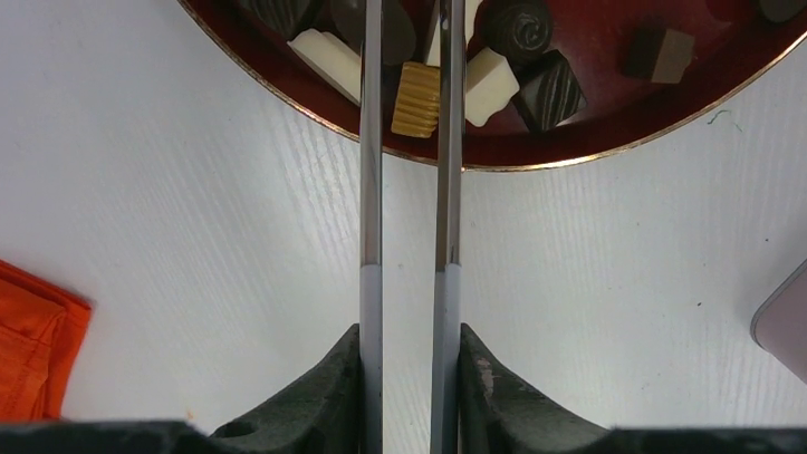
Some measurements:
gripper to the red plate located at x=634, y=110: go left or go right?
right
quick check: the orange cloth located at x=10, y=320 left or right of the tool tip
left
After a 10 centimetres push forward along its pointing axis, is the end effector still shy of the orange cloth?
no
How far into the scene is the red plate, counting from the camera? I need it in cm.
21.1 centimetres
